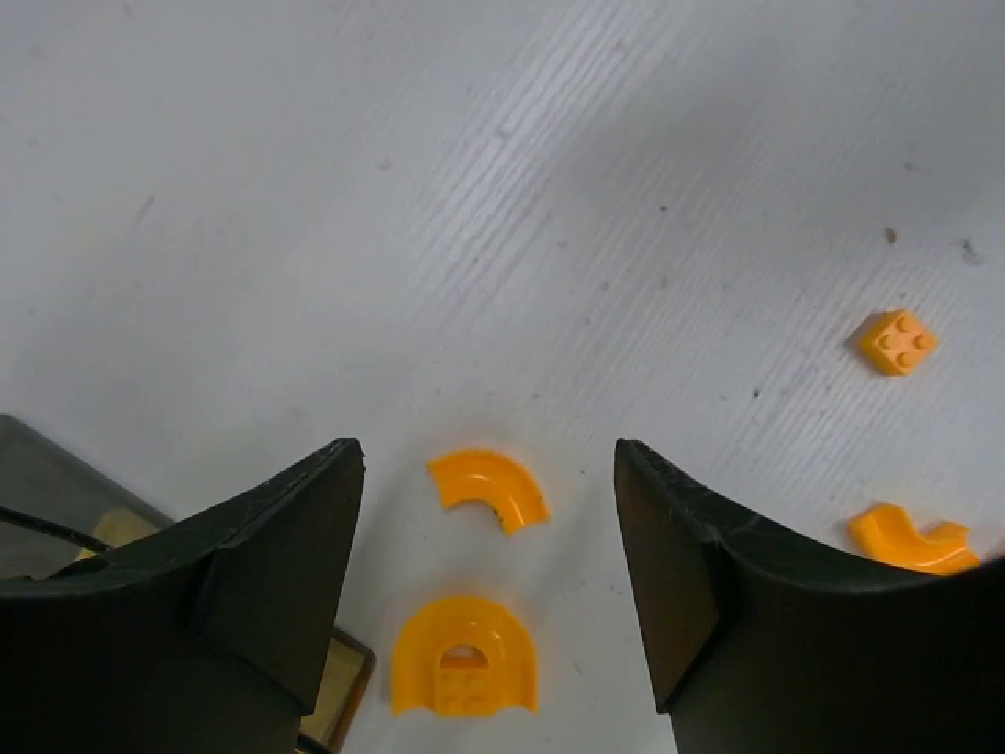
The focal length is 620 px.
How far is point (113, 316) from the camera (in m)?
0.206
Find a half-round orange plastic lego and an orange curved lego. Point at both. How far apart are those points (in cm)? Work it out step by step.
Half-round orange plastic lego: at (884, 533), depth ≈ 20.1 cm
Orange curved lego: at (465, 660), depth ≈ 20.1 cm
Difference across the image ≈ 14.5 cm
Depth difference = 20.1 - 20.1 = 0.0 cm
Total distance = sqrt(difference across the image^2 + depth difference^2) = sqrt(14.5^2 + 0.0^2) = 14.5 cm
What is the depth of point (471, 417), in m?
0.206
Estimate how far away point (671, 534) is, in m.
0.096
